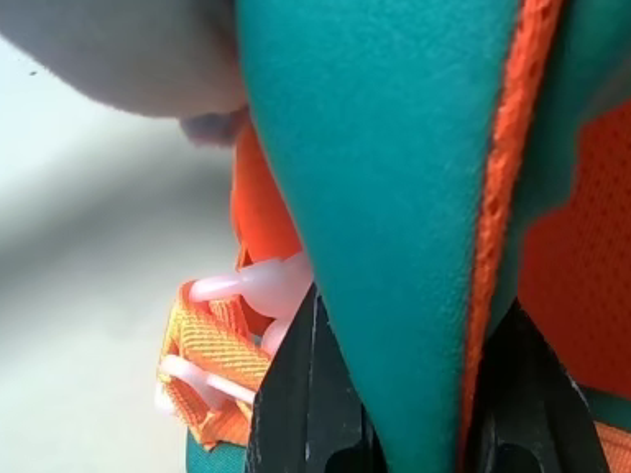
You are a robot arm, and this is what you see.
When you look at this photo, can you tell me which of the two, the surface at (82, 266) or the surface at (469, 192), is positioned farther away from the camera that took it?
[A] the surface at (82, 266)
[B] the surface at (469, 192)

[A]

When you look at this photo, can you tell me which of the two, the surface at (28, 450) or the surface at (482, 96), is positioned farther away from the camera that took it?
[A] the surface at (482, 96)
[B] the surface at (28, 450)

[B]

Looking at this photo, what's the depth of the surface at (339, 225)?
[A] 10.5 centimeters
[B] 7.3 centimeters

[B]

From where this photo was taken, how far away is the surface at (462, 123)?
[A] 1.3 centimeters
[B] 2.9 centimeters
[C] 0.6 centimeters
[D] 6.2 centimeters

[D]

What is the true 3D distance from the surface at (28, 450) to the surface at (339, 225)?
[A] 37.7 centimeters
[B] 22.7 centimeters

[B]

What's the depth of the surface at (441, 74) in this frame?
[A] 10.6 centimeters
[B] 6.1 centimeters

[B]

